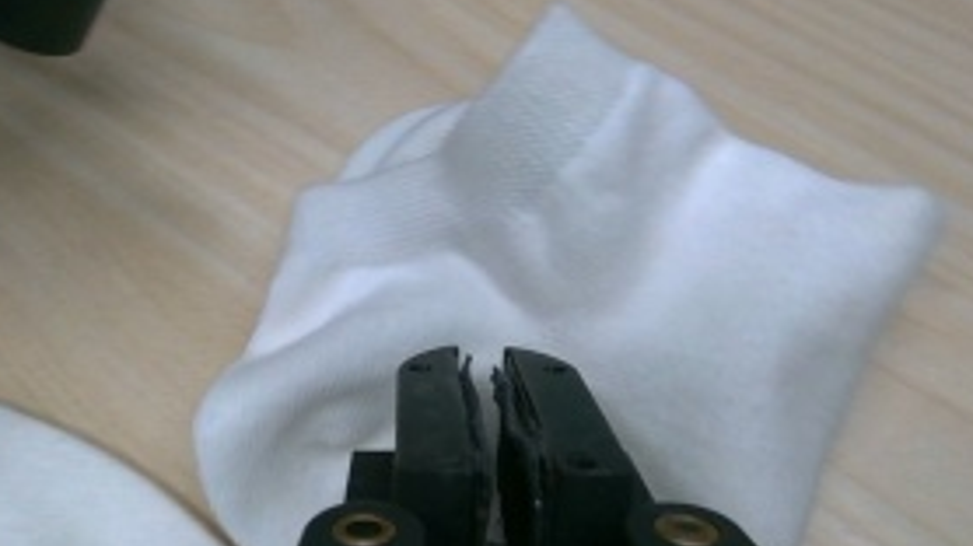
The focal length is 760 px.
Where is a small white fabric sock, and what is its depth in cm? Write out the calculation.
Position in the image: (554, 218)
Edge pixels: (290, 229), (814, 482)
Apparent span = sqrt((814 - 290)^2 + (482 - 229)^2) = 582 px
Real span ≈ 7.7 cm
Depth = focal length * real span / apparent span = 760 * 7.7 / 582 = 10.1 cm
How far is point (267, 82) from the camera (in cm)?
15.0
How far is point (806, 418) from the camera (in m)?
0.09
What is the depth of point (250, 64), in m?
0.15
